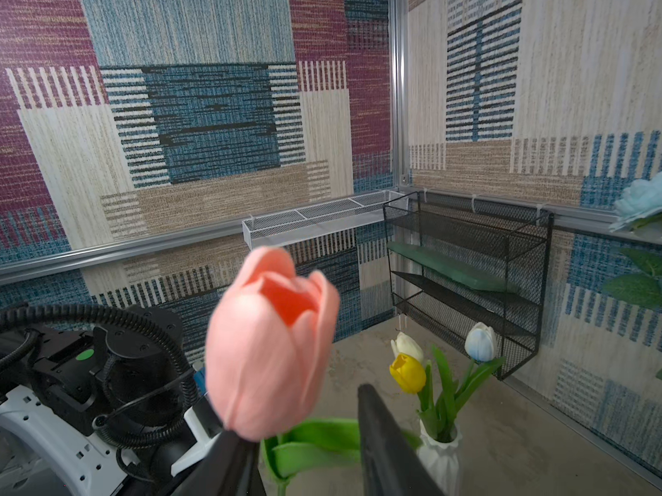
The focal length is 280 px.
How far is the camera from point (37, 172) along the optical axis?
1.567 ft

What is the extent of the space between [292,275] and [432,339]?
848mm

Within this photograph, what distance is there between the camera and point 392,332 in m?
0.877

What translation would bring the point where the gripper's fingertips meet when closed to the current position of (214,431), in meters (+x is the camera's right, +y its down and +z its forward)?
(-0.083, 0.081, 0.113)

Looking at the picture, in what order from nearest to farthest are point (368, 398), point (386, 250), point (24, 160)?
point (368, 398), point (24, 160), point (386, 250)

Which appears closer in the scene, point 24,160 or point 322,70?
point 24,160

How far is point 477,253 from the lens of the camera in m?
0.701

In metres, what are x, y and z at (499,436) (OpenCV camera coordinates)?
(0.323, 0.340, 0.570)

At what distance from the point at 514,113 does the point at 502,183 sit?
0.421 ft

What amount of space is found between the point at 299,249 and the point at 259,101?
0.363m

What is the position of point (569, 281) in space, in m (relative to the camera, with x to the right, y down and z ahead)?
(0.452, 0.060, 0.569)

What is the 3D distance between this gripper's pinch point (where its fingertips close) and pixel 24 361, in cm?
39.2

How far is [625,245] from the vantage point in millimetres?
488

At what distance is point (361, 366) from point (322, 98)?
65.9cm

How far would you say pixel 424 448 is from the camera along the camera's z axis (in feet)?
1.292

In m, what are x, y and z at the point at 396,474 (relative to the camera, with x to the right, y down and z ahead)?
(0.014, 0.046, 0.062)

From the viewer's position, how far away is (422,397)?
0.349 metres

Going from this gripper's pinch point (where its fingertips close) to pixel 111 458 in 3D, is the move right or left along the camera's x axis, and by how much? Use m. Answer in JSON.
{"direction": "left", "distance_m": 0.308}

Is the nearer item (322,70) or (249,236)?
(249,236)

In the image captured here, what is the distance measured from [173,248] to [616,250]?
0.849 meters

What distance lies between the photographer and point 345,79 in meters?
0.721

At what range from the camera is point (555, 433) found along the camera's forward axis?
1.865 feet

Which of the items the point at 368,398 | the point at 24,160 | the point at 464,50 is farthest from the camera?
the point at 464,50

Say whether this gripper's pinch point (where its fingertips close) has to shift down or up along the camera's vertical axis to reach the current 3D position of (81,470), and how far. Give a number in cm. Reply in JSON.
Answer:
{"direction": "down", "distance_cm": 22.9}

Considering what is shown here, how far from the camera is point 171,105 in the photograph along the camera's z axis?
554 mm

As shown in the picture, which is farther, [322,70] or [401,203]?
[401,203]

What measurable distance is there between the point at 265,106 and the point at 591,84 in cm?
59.1
